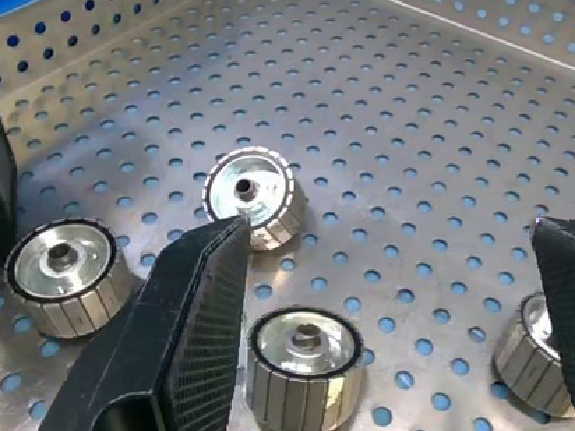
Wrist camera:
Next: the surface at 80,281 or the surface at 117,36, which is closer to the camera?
surface at 80,281
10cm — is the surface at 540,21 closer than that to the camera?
nope
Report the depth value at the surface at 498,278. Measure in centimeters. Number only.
21.9
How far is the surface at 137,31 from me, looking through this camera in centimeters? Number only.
32.6
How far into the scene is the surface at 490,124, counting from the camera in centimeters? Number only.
27.9
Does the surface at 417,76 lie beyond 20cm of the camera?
yep
